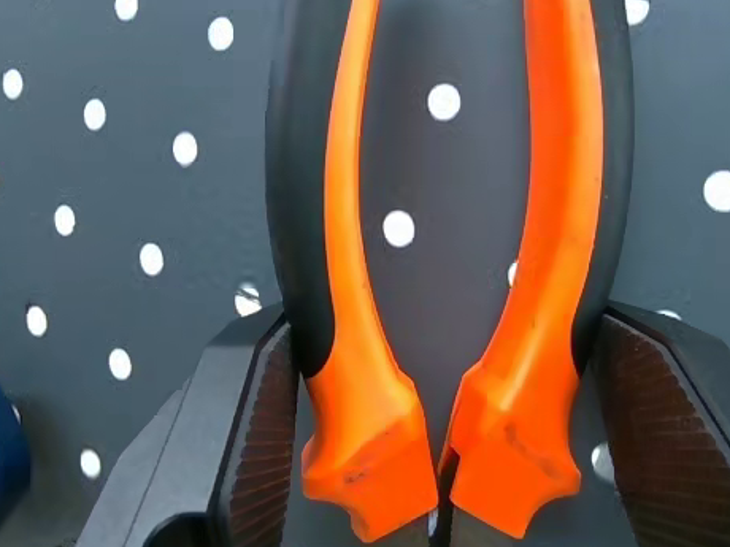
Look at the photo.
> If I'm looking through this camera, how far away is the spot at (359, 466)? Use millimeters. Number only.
88
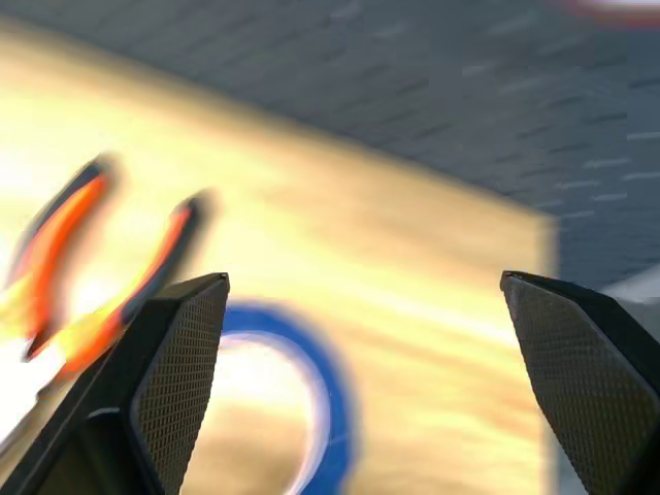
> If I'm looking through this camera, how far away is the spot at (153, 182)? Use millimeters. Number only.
226
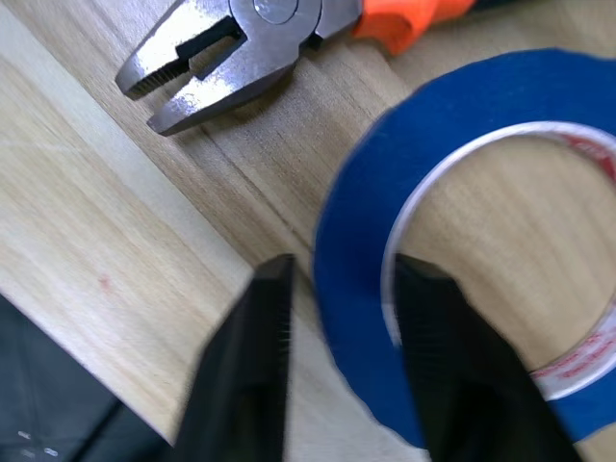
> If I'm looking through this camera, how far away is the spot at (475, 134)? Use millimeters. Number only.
103
